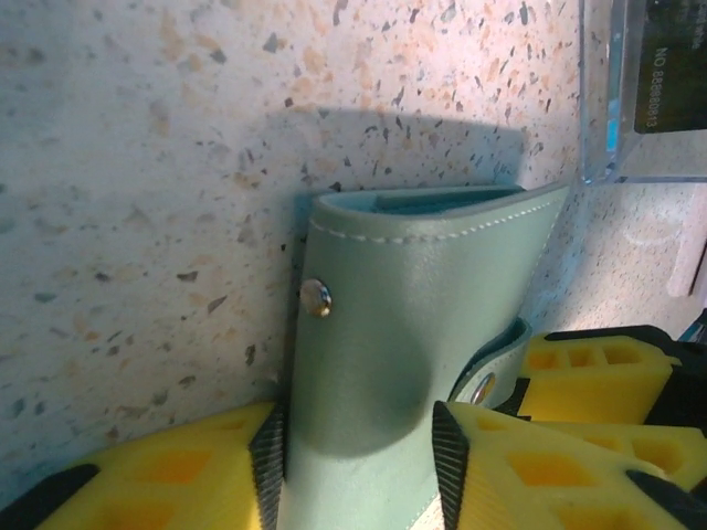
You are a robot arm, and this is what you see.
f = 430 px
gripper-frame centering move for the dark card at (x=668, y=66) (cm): 10 to the right and 7 up
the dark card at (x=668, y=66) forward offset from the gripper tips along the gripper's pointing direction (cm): 8
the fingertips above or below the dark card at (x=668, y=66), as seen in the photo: below
